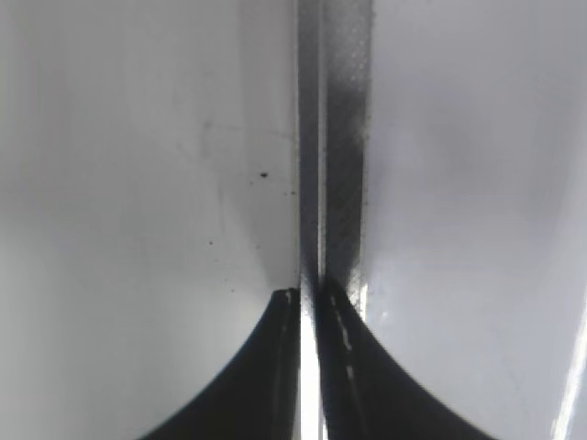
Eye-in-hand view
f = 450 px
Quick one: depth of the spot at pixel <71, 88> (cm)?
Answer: 10.1 centimetres
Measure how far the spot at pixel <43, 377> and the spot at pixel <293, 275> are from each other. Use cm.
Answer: 7.3 centimetres
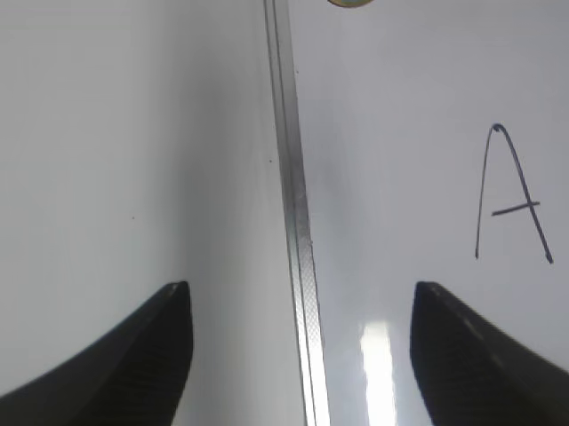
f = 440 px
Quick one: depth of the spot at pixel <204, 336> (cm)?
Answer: 32.3 centimetres
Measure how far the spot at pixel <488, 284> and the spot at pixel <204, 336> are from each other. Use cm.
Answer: 20.8 centimetres
